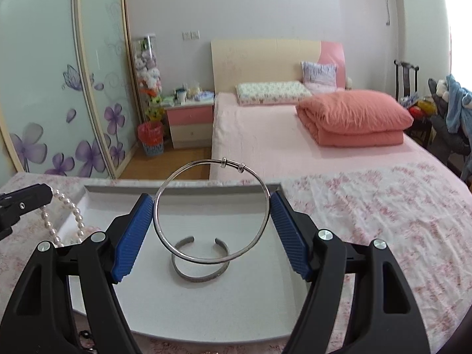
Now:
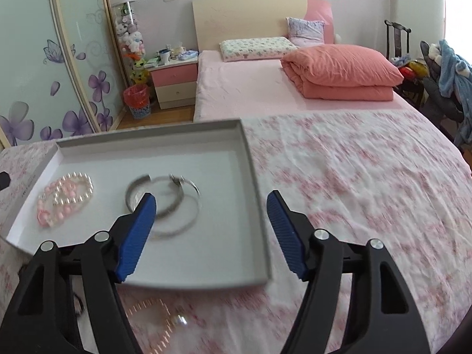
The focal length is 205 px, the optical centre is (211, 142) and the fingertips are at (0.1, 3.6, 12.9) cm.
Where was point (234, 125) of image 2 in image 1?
[274, 189]
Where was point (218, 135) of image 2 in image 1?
[257, 198]
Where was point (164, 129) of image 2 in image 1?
[204, 189]
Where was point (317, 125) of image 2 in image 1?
[344, 185]
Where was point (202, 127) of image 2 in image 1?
[243, 190]
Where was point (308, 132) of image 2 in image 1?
[337, 192]
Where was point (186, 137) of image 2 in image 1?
[225, 197]
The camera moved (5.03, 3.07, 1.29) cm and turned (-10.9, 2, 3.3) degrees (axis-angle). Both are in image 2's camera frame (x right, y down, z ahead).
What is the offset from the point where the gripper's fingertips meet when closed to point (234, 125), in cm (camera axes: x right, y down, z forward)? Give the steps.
Same point in image 1: (274, 189)
Lens distortion: too large to triangulate
Estimated depth ≈ 27.8 cm
Right of the camera = (x - centre x) * depth / focal length = (234 - 211) * 27.8 / 205 = 3.1 cm
Down from the camera = (y - centre y) * depth / focal length = (125 - 142) * 27.8 / 205 = -2.3 cm
Offset = (right, down, depth) - fingertips = (3.1, -2.3, 27.8) - (0.1, 3.6, 12.9) = (3.0, -5.9, 14.9) cm
Is that point where the fingertips would close? no
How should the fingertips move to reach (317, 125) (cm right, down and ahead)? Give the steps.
Same point in image 1: (344, 185)
Lens distortion: too large to triangulate
Estimated depth ≈ 29.7 cm
Right of the camera ≈ 17.1 cm
Down from the camera ≈ -2.7 cm
Offset = (right, down, depth) - fingertips = (17.1, -2.7, 29.7) - (0.1, 3.6, 12.9) = (17.0, -6.3, 16.8) cm
Is that point where the fingertips would close? no
